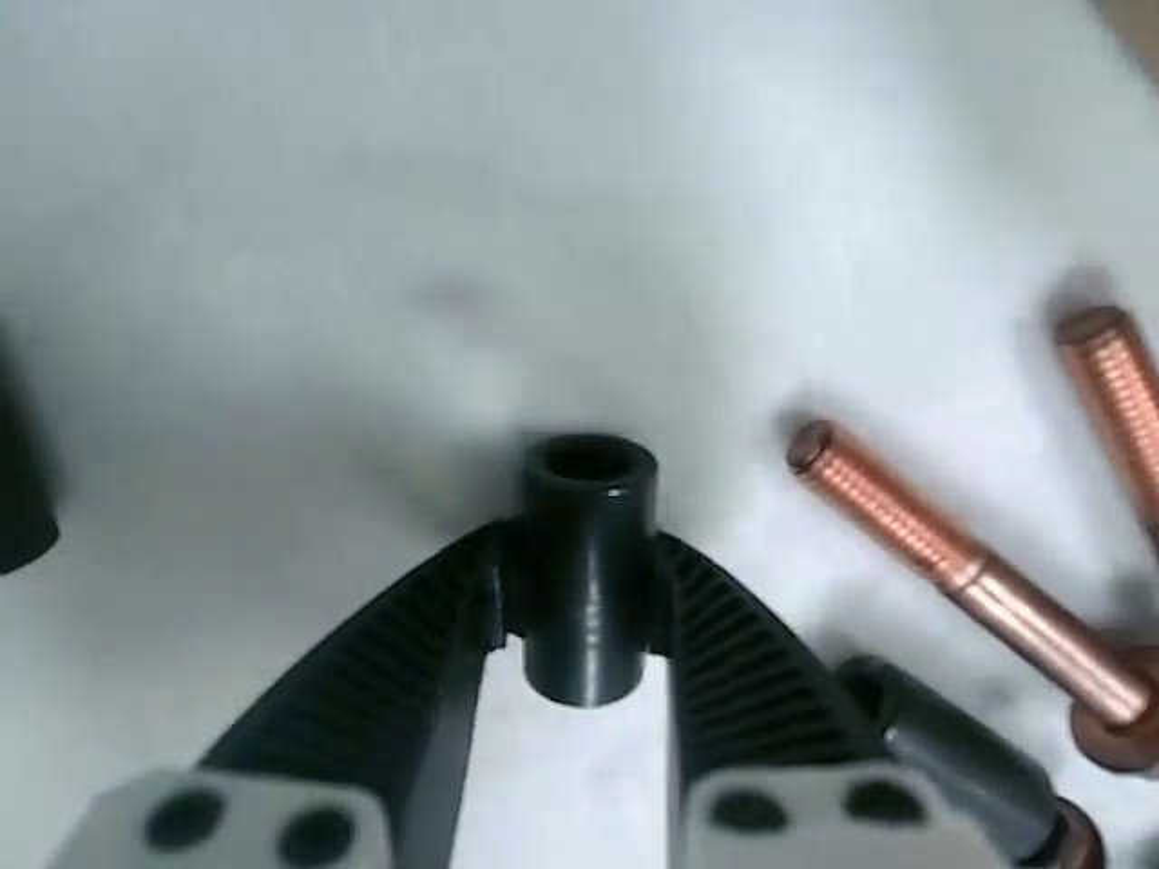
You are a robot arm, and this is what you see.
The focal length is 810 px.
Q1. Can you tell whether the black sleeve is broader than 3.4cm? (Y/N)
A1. N.

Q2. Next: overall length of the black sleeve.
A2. 4.1cm.

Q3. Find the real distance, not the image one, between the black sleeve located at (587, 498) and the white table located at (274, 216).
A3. 5.3cm.

